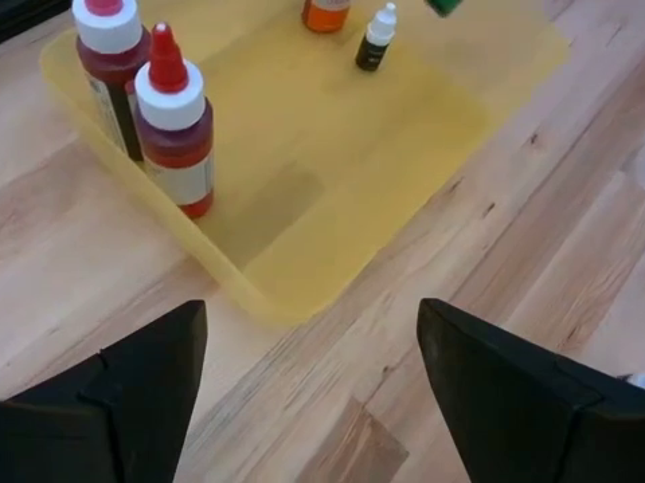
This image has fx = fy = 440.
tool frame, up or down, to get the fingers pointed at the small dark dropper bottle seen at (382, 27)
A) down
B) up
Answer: B) up
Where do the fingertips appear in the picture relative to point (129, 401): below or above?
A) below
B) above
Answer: B) above
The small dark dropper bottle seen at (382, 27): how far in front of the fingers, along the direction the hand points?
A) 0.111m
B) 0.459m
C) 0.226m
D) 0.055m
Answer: C) 0.226m
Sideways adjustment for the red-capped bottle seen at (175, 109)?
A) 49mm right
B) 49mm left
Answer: B) 49mm left
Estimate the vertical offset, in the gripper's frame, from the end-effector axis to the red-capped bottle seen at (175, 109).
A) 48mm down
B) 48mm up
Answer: B) 48mm up
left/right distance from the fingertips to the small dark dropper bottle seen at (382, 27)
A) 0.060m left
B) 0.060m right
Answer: B) 0.060m right
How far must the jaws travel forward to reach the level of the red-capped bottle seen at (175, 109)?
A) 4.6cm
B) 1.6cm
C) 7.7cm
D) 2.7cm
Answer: C) 7.7cm
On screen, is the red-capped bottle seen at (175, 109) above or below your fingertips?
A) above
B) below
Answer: A) above
